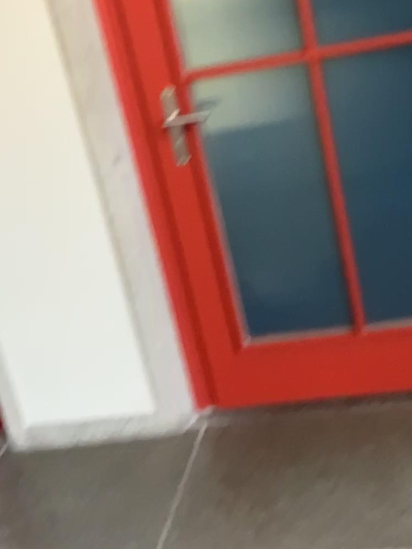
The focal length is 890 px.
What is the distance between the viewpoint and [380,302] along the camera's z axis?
2723mm

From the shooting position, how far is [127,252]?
2.71 m

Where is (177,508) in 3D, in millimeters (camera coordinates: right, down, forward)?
(-76, 645, 2523)

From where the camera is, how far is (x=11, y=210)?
9.00 ft

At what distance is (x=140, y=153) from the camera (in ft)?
8.69

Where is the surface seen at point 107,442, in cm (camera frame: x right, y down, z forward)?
(-31, 54, 293)

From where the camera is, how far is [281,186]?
357 centimetres

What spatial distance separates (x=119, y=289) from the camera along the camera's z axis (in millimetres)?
2774

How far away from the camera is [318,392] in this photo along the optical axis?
2.87m

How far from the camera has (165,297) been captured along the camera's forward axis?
9.28 ft

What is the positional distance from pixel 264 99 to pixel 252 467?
1.49m

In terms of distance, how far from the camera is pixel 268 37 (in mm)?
3400

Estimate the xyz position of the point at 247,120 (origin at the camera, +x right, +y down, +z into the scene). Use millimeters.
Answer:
(166, -616, 3519)
